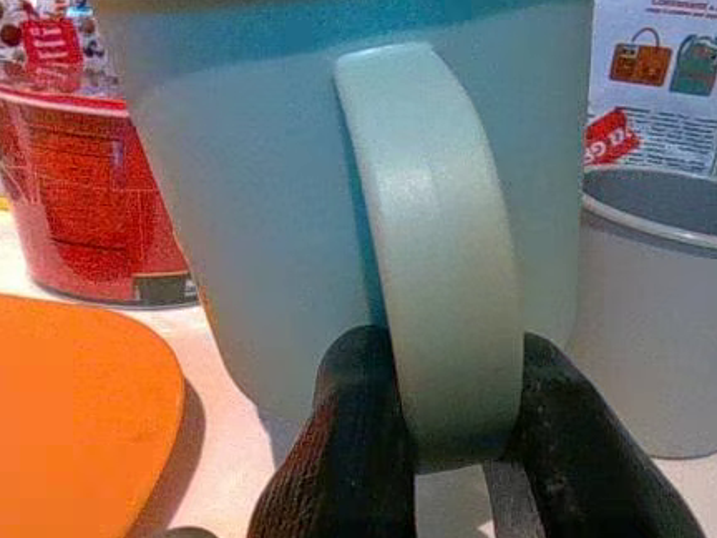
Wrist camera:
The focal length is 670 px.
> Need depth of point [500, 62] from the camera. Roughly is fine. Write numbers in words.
Nine centimetres
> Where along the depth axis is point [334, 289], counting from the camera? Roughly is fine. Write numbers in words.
Ten centimetres
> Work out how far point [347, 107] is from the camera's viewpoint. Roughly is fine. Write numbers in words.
Eight centimetres
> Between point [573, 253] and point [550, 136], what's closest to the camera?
Point [550, 136]
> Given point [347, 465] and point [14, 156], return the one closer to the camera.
Point [347, 465]
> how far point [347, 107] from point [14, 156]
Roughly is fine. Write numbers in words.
Twenty-four centimetres
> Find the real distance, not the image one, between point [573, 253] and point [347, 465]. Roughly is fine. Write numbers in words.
Eight centimetres
